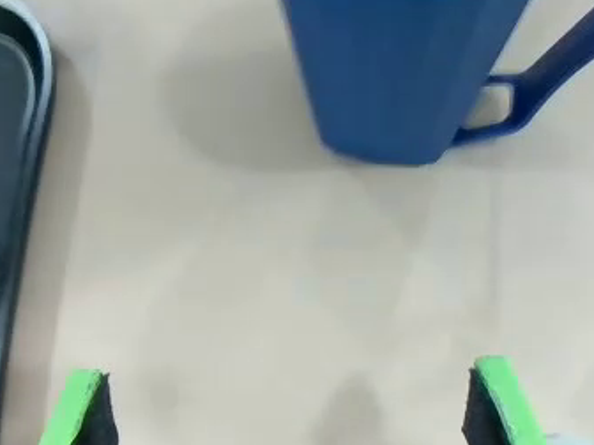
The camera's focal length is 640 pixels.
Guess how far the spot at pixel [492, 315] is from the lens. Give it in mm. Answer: 215 millimeters
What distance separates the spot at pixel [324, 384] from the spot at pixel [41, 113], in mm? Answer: 148 millimeters
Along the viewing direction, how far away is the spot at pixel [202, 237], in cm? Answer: 23.2 centimeters
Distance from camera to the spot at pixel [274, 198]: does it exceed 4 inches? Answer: yes
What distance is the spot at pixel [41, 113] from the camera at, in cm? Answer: 23.5 centimeters
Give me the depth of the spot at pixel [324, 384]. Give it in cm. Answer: 21.3 centimeters
